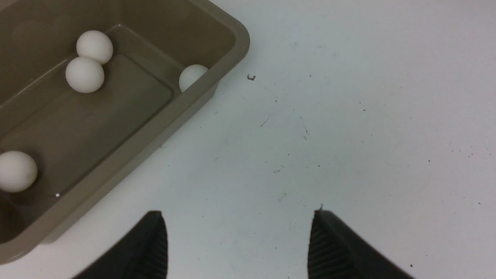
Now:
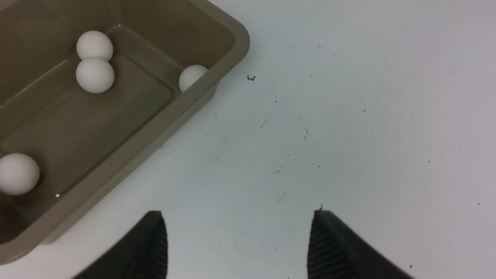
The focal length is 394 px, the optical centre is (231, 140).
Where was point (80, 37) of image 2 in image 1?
[80, 37]
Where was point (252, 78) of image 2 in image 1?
[252, 78]
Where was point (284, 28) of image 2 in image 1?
[284, 28]
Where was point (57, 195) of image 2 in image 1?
[57, 194]
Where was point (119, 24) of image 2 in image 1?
[119, 23]
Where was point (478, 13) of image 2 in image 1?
[478, 13]
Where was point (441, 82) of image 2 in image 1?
[442, 81]
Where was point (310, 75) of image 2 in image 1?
[310, 75]
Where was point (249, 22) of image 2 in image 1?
[249, 22]
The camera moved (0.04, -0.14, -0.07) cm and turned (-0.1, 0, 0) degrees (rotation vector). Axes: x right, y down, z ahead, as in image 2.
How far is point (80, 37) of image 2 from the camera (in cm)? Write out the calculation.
In image 1: (80, 37)
Lens distortion: small
With the camera's turn undone = (80, 37) rotated by (0.1, 0, 0) degrees = (80, 36)
Parallax in y = 36 - 37 = -1 px, too small to triangulate
Estimated depth ≈ 46.2 cm
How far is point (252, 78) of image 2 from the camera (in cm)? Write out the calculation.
In image 1: (252, 78)
Lens distortion: small
With the camera's turn undone = (252, 78) rotated by (0.1, 0, 0) degrees = (252, 77)
Parallax in y = 77 - 78 = -1 px, too small to triangulate
Estimated depth ≈ 49.1 cm
